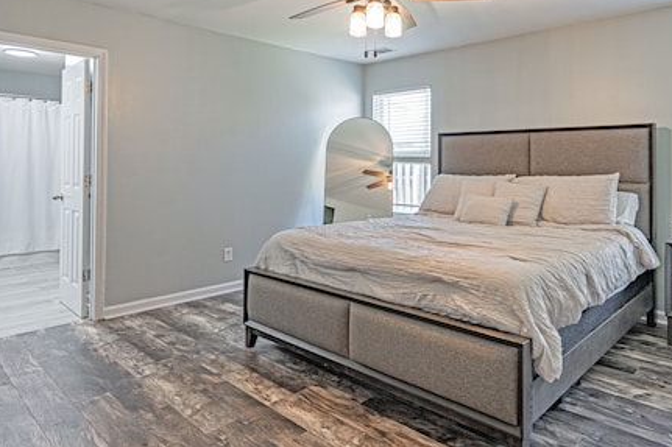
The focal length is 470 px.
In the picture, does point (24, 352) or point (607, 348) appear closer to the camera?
point (607, 348)

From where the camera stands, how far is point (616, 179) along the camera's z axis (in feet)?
11.3

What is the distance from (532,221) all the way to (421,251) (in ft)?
4.74

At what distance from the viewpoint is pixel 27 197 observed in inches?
265

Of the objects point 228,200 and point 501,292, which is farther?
point 228,200

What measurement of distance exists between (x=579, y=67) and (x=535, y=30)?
1.86 feet

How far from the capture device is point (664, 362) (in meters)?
2.91

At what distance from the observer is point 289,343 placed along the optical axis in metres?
3.14

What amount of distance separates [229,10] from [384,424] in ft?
11.0

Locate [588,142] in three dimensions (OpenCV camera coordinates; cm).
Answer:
(219, -70, 379)

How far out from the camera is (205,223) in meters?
4.76

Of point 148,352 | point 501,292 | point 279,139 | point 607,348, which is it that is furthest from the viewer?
point 279,139

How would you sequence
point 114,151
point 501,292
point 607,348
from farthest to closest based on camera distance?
1. point 114,151
2. point 607,348
3. point 501,292

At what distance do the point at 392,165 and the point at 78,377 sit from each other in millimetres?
3705

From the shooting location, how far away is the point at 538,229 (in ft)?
11.0

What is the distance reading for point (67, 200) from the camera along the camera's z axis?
465 cm

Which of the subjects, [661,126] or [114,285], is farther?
[114,285]

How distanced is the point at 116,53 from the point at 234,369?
2794 mm

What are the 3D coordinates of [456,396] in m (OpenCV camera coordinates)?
(0.56, 0.79, 2.18)

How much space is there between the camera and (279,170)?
527 cm

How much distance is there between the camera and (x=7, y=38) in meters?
3.59

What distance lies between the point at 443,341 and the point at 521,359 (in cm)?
39

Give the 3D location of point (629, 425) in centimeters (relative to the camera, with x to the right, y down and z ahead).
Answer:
(145, 99, 224)
